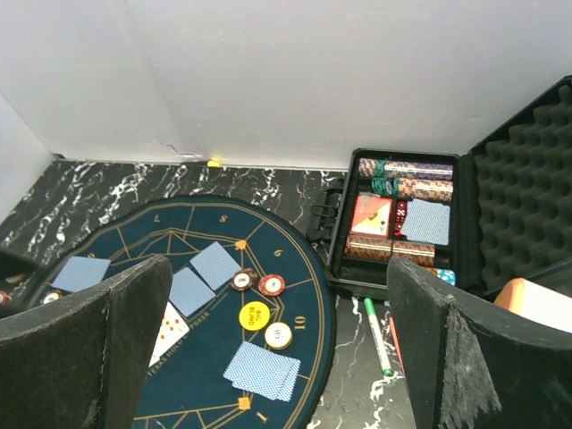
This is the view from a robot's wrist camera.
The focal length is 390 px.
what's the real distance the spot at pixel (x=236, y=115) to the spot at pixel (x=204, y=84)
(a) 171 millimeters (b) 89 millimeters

b

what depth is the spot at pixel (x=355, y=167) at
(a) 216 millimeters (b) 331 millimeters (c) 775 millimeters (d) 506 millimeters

c

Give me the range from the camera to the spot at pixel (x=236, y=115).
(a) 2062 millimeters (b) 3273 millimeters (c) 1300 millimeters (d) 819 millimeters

d

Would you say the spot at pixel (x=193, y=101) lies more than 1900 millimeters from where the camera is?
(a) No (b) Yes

a

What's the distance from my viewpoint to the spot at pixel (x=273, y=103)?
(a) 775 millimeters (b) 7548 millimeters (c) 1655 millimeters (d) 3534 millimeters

a

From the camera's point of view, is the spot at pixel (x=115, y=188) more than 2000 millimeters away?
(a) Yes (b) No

b

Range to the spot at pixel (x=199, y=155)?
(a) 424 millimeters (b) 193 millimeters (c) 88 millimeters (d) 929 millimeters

d

